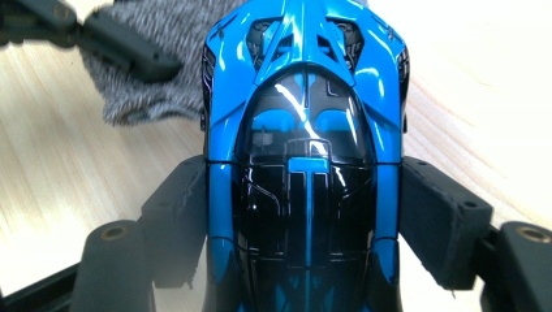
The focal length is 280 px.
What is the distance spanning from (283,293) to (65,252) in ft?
0.56

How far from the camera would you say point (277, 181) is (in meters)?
0.08

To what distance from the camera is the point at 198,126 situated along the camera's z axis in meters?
0.21

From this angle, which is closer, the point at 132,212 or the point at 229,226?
the point at 229,226

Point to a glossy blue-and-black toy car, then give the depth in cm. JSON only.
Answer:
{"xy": [302, 130], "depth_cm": 7.7}

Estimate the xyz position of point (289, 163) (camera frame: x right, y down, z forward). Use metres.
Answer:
(0.004, 0.002, 0.076)

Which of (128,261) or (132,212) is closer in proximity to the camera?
(128,261)

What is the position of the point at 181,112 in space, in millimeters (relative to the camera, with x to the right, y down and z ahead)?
(-45, -21, 136)

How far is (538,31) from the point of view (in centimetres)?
21.4

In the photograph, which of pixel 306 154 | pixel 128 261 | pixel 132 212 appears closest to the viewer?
pixel 128 261

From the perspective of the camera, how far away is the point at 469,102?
19.7 cm

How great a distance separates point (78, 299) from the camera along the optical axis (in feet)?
0.14

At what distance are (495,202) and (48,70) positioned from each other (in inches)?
13.53

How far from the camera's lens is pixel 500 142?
185 mm

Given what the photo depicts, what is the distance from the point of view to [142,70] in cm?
12.8

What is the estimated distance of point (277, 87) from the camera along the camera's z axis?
8.0 cm

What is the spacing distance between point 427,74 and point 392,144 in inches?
6.30
